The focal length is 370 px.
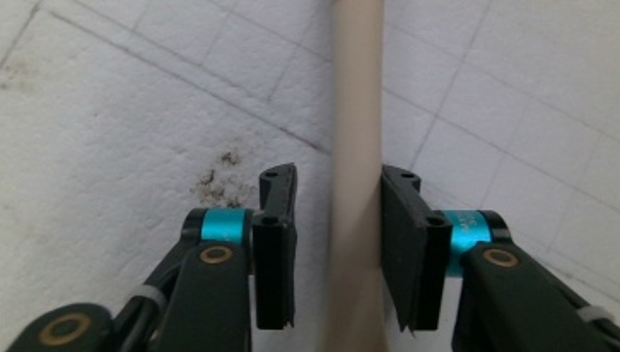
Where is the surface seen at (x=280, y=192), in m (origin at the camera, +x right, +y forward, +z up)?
(-0.006, 0.079, -0.003)

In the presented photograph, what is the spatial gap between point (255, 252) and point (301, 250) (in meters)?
0.034

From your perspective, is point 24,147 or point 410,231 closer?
point 410,231

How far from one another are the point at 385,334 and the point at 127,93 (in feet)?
0.321

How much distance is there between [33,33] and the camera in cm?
10.8

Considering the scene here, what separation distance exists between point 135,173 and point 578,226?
13.0cm

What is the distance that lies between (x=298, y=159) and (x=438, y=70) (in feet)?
0.165

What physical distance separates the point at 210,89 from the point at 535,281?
0.093 metres

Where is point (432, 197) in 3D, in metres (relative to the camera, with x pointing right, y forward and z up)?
(0.036, 0.109, -0.006)

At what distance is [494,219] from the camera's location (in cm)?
7.7

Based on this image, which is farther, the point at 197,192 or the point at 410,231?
the point at 197,192

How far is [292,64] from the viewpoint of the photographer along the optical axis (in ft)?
0.364

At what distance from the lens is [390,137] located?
0.110 m

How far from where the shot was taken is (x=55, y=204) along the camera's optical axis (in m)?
0.104

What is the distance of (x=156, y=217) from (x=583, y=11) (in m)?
0.144

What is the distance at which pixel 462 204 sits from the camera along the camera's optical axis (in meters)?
0.109

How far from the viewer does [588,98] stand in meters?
0.114

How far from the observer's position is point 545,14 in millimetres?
116

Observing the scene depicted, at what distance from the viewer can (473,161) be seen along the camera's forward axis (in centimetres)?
11.0

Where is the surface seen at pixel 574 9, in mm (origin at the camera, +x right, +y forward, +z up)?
(82, 116, 52)
